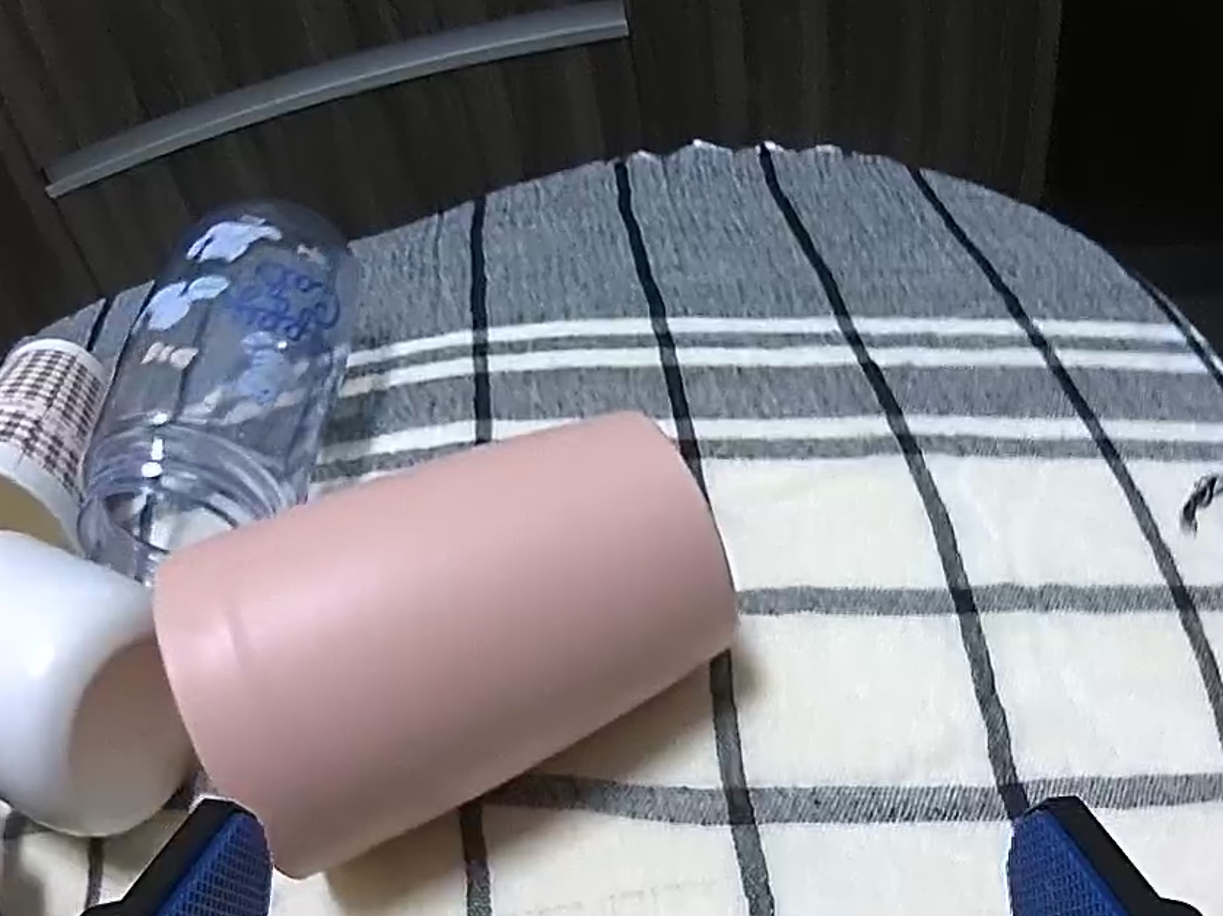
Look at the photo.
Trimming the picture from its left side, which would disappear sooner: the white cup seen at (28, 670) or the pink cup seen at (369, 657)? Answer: the white cup
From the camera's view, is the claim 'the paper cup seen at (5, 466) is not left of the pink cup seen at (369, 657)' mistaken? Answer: yes
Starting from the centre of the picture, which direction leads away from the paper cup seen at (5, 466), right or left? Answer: right
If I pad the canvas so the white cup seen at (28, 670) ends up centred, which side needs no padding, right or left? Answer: right
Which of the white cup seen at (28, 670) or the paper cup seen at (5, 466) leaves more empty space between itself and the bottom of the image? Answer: the paper cup
